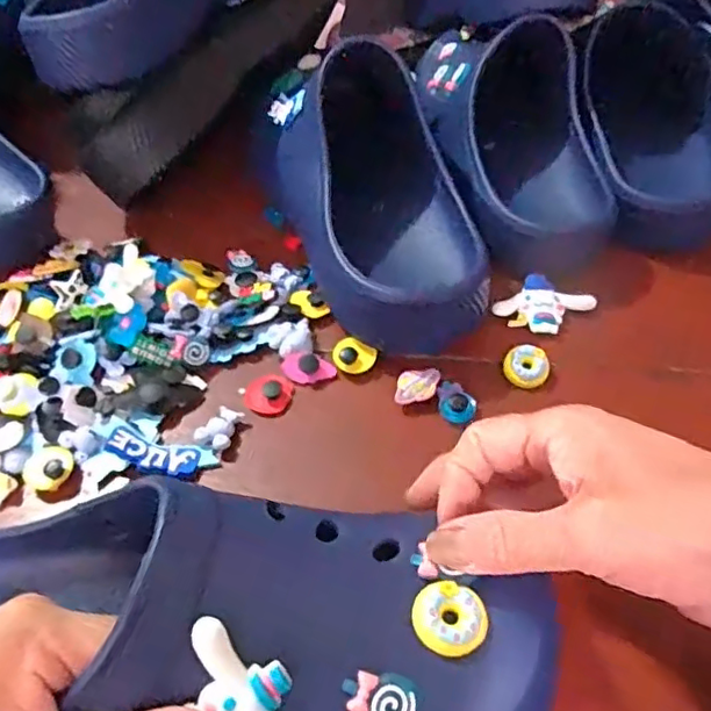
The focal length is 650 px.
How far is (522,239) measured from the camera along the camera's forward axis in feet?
1.305

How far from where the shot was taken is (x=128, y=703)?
0.195 metres

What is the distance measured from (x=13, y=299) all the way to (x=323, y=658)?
0.310 metres

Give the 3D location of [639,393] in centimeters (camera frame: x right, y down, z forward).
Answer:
(14.8, 2.0, 34.0)

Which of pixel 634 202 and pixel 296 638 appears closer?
pixel 296 638

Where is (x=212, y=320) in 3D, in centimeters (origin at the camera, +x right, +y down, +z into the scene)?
(-8.5, -2.1, 38.7)

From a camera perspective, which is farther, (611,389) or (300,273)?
(300,273)

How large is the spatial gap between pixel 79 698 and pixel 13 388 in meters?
0.206

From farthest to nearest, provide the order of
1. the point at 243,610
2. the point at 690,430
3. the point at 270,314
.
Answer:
the point at 270,314, the point at 690,430, the point at 243,610

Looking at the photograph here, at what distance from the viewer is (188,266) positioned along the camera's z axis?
418 mm

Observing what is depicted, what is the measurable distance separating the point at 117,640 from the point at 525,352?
24.5cm

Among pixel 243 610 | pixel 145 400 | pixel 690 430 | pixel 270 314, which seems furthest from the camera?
pixel 270 314

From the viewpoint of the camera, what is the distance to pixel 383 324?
36.6 centimetres

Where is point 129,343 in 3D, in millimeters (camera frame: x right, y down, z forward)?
(-125, -7, 362)

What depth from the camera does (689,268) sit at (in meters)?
0.399

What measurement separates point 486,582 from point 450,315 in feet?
0.560

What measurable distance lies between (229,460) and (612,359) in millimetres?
214

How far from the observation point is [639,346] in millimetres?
363

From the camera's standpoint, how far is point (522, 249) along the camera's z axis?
0.399 m

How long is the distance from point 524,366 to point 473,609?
0.533ft

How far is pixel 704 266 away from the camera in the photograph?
1.315ft

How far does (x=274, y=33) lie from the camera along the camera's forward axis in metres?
0.461

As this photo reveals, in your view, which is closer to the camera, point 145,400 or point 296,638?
point 296,638
